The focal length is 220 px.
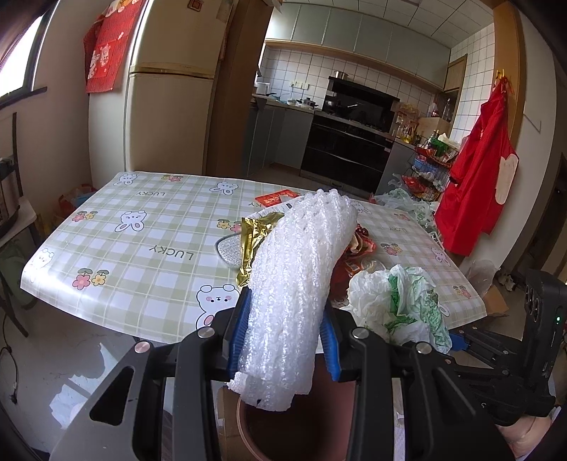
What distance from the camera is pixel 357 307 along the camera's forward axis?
0.644 ft

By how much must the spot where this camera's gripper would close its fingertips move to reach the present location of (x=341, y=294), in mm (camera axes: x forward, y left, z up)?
(241, -108, -71)

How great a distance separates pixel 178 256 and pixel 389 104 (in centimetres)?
280.2

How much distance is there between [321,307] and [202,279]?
29.7 centimetres

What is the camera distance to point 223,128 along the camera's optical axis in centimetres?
103.9

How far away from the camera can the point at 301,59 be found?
216.8 cm

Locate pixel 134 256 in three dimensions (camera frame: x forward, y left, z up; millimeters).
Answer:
(346, 282, -40)

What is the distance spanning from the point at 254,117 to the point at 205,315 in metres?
1.62

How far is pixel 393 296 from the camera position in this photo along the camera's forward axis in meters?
0.19

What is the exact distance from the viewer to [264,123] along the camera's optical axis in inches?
68.17

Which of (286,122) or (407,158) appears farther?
(286,122)

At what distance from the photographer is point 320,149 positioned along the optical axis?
7.371ft

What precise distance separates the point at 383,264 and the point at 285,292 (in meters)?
0.47

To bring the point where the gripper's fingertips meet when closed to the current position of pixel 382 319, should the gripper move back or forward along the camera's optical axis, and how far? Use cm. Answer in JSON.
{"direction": "forward", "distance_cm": 5.9}

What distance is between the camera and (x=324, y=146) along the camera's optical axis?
221.7cm

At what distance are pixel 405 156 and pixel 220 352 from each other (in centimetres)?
244.3

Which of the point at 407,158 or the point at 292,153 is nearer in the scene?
the point at 407,158

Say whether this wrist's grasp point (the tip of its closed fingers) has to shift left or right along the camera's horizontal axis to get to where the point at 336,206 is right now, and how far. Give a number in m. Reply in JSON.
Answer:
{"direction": "right", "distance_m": 0.034}

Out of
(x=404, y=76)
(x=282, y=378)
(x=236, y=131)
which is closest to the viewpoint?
(x=282, y=378)

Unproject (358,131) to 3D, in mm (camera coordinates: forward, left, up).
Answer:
(2017, -810, 1095)

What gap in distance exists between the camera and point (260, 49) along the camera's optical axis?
0.94 m

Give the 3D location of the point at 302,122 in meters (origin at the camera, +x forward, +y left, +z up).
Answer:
(2.143, -0.218, 1.229)

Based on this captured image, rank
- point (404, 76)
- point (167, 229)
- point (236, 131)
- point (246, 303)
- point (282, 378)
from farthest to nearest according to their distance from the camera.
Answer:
point (404, 76) > point (236, 131) > point (167, 229) > point (246, 303) > point (282, 378)

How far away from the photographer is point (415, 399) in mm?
46

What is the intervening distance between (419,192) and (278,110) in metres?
1.53

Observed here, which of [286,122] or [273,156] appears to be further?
[273,156]

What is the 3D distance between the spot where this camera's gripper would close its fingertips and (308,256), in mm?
34
